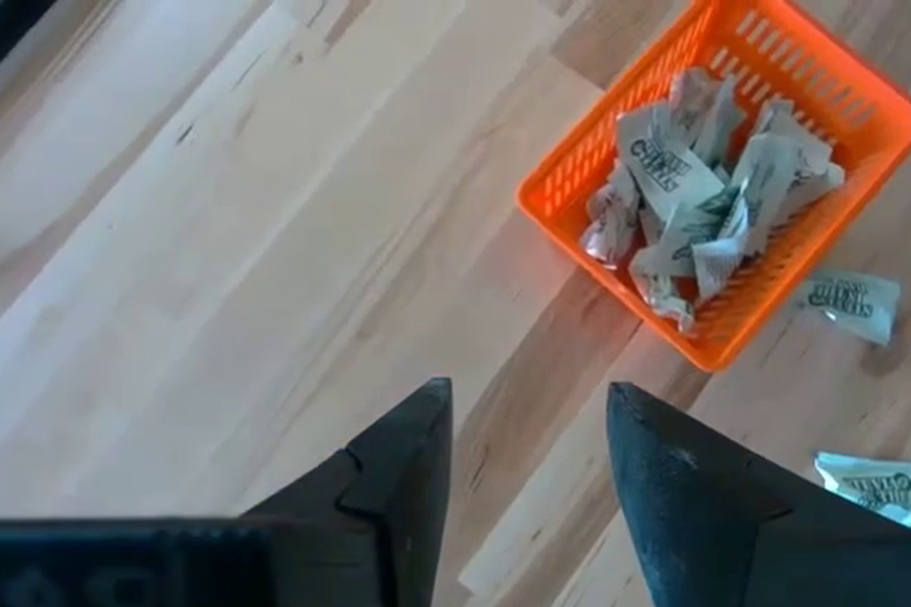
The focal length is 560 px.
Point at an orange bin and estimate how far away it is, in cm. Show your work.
Location: (755, 40)
Edges: (610, 291), (832, 38)
Apparent span = √((832 - 610)² + (291 - 38)²) = 337 px
Real span ≈ 15.2 cm
Depth = focal length · real span / apparent span = 560 · 15.2 / 337 = 25.3 cm
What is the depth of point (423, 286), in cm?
28.9
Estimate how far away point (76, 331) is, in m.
0.29
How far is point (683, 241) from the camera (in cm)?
25.4
